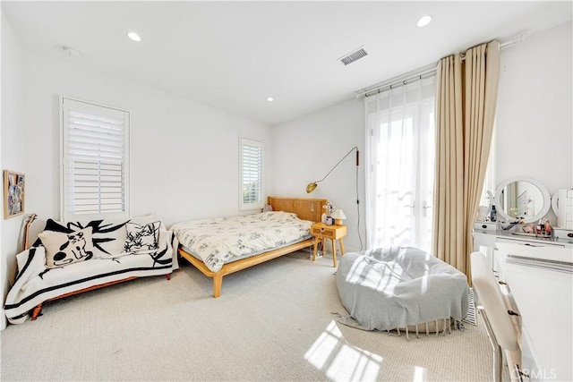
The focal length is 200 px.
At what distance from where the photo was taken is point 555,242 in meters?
1.79

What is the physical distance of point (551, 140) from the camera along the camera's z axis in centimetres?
200

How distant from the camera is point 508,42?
210 centimetres

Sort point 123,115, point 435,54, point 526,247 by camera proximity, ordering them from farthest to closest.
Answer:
point 123,115 > point 435,54 > point 526,247

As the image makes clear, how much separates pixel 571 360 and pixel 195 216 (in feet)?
13.0

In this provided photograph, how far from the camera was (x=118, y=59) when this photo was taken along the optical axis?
2.46 metres

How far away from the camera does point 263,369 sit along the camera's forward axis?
1.37 m

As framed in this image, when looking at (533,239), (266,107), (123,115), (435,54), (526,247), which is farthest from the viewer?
(266,107)

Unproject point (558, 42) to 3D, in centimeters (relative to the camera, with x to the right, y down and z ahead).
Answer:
(260, -142, 196)

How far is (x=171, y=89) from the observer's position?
3.24 meters

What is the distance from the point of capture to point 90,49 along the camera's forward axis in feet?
7.51

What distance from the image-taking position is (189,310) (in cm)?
201

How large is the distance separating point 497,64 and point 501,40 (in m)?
0.26

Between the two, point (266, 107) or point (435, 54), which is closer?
point (435, 54)

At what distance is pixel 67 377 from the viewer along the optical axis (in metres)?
1.31

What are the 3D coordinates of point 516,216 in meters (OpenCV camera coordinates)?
(2.46, 0.28, 2.19)

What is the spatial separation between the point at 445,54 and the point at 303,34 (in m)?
1.69

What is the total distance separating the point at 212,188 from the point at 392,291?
3.31 metres

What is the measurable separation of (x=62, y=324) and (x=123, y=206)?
1.54m

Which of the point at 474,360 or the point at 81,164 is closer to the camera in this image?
the point at 474,360

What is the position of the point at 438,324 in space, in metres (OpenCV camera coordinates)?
(1.23, 1.08, 1.67)

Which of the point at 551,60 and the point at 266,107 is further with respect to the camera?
the point at 266,107

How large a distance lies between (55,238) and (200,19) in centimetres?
275
